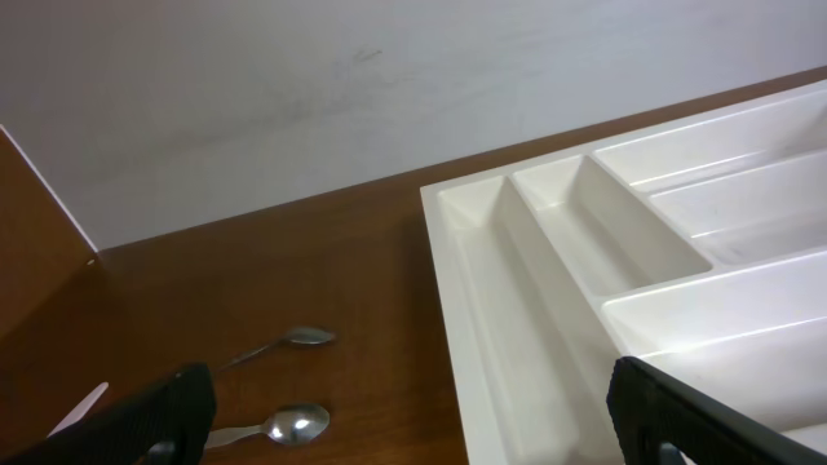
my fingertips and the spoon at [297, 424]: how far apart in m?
Roughly 0.223 metres.
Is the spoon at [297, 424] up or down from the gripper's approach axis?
For pointing at the spoon at [297, 424], the required vertical shift in the gripper frame is down.
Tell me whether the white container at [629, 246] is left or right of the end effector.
Easy: right.
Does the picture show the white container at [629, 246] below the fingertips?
No.
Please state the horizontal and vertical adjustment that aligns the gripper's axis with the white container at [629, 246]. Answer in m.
The gripper should go 0.183 metres to the right and 0.094 metres down.
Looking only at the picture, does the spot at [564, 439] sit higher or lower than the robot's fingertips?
In the picture, the spot at [564, 439] appears lower than the robot's fingertips.
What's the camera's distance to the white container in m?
It's 0.355 metres away.
